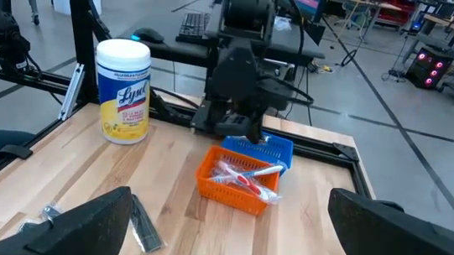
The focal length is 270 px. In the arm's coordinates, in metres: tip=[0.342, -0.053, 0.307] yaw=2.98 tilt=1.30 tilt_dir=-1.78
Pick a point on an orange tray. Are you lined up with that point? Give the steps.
Orange tray: at (237, 181)
Going straight down, the gripper lands: below the picture
Error right in the picture ≈ 0.100 m
Error up in the picture ≈ 0.315 m
Picture right, in the arm's axes = (cos(yaw), sin(yaw)) = (cos(2.98), sin(2.98)) = (-0.987, 0.161)
Picture up, in the arm's axes = (-sin(yaw), cos(yaw)) = (-0.161, -0.987)
Move = error right * picture right + error up * picture up = 0.100 * (-0.987, 0.161) + 0.315 * (-0.161, -0.987) = (-0.149, -0.295) m
Goal = tip + move = (0.342, -0.053) + (-0.149, -0.295) = (0.193, -0.348) m
Length of the move = sqrt((-0.149)^2 + (-0.295)^2) = 0.330 m
Lined up (within 0.02 m)? 0.330 >= 0.02, so no
